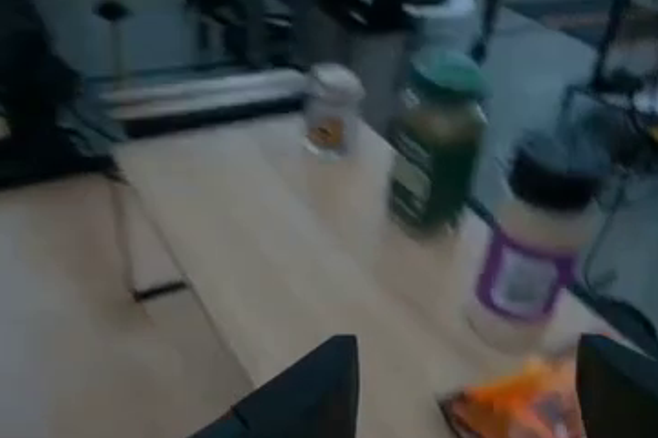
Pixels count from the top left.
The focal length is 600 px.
length the green jar please
Answer:
114 mm
How far does the camera sit from the green jar?
Answer:
345 mm
Please work out how wide the green jar is.
Answer:
58 mm
